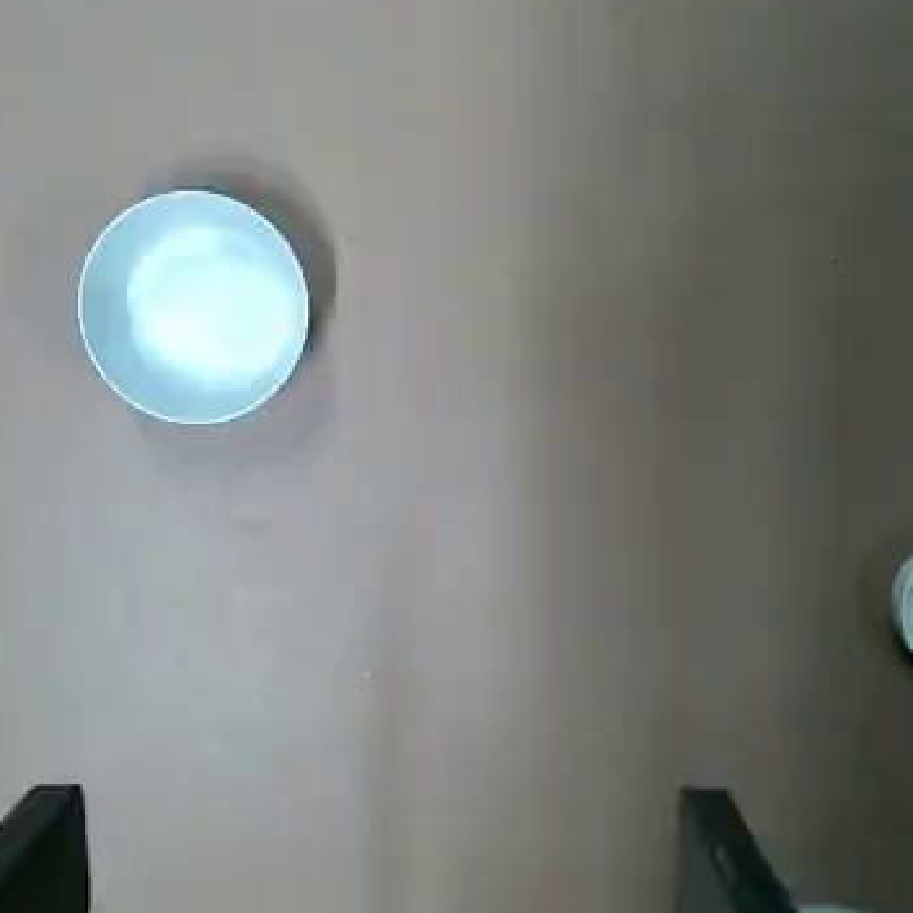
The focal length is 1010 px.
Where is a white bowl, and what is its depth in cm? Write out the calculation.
Position in the image: (192, 283)
Edges: (78, 307), (309, 307)
Apparent size = 309 − 78 = 231 px
Real size ≈ 12.1 cm
Depth = focal length × real size ÷ apparent size = 1010 × 12.1 ÷ 231 = 52.9 cm
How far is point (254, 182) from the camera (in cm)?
55.2
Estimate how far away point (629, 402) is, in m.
0.573
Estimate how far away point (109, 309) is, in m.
0.541
